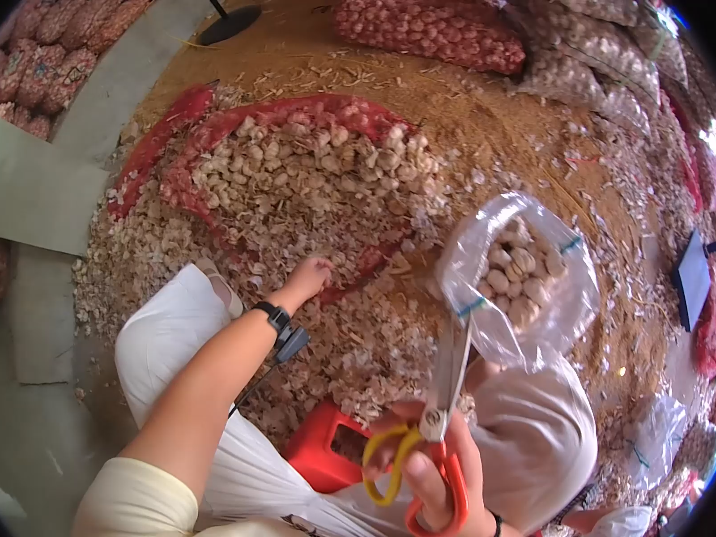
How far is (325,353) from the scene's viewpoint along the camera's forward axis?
717mm

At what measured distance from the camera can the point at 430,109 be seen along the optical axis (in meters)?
0.78

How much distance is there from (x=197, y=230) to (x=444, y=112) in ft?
3.04

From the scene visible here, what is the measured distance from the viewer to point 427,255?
2.284ft

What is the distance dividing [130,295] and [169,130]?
0.71 meters

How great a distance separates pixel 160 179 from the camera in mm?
869

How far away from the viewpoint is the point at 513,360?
331mm

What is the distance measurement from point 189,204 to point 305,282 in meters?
0.55

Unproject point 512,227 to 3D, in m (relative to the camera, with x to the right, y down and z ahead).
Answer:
(0.302, -0.081, 0.474)

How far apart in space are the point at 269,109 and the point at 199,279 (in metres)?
0.53

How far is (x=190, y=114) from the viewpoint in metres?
0.83

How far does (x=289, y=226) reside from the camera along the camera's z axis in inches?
29.81

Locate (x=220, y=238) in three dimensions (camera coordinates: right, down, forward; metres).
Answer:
(-0.434, -0.099, 0.798)

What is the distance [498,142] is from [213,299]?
3.068 ft

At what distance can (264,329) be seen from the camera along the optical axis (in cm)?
38.2

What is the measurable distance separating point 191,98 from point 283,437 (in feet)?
4.29

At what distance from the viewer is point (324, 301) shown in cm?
73.1

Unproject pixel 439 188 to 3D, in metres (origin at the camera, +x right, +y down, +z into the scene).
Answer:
(0.228, -0.221, 0.719)
